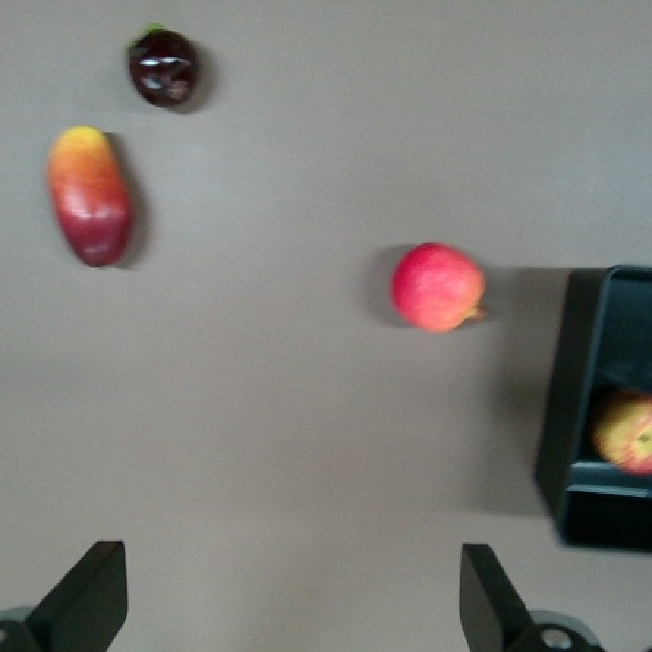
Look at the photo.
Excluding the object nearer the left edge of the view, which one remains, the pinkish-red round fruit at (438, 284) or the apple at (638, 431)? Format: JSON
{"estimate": "the apple"}
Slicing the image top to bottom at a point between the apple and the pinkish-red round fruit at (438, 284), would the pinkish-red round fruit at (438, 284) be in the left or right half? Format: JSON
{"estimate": "left"}
